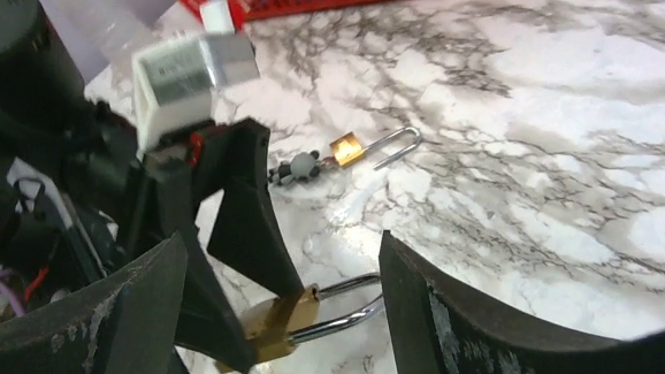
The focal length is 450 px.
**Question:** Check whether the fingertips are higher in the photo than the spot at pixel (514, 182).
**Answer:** No.

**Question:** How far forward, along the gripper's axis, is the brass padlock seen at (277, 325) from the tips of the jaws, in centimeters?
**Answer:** 2.5

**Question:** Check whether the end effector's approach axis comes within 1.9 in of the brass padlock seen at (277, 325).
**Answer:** No.

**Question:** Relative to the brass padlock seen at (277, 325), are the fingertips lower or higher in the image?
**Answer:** Higher.

